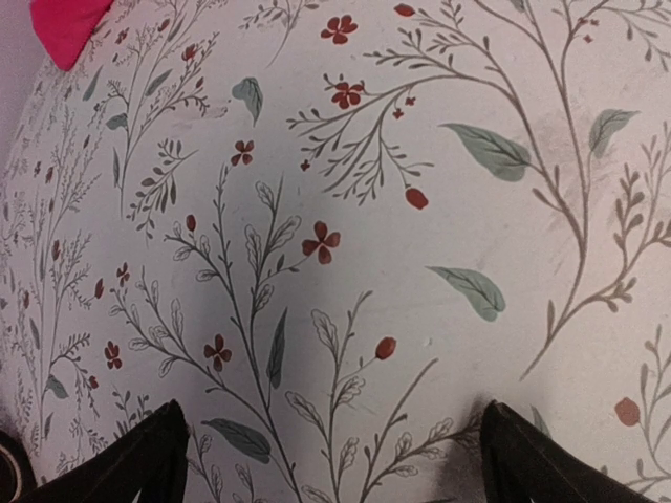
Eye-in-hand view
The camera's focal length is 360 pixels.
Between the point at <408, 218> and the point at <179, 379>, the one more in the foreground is the point at <408, 218>.
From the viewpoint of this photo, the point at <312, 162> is 13.0 cm away.
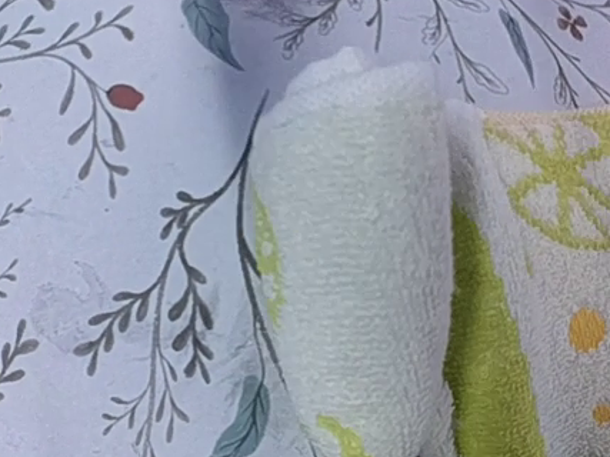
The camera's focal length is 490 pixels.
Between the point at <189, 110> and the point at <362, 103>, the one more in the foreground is the point at <362, 103>.
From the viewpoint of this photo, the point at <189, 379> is 11.2 cm away.
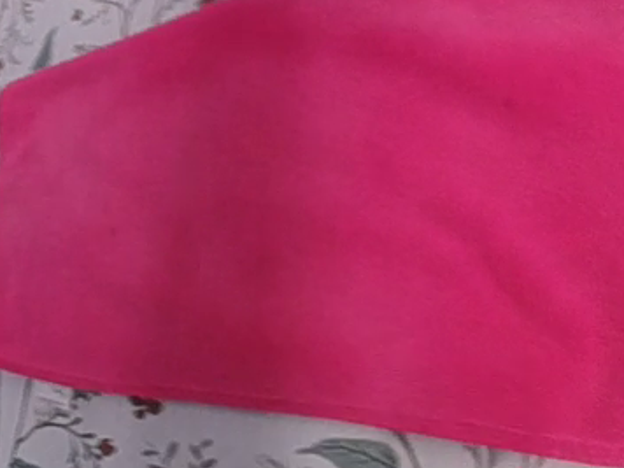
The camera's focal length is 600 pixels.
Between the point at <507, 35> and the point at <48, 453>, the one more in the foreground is the point at <507, 35>.
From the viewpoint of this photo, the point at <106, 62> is 25.5 cm away.
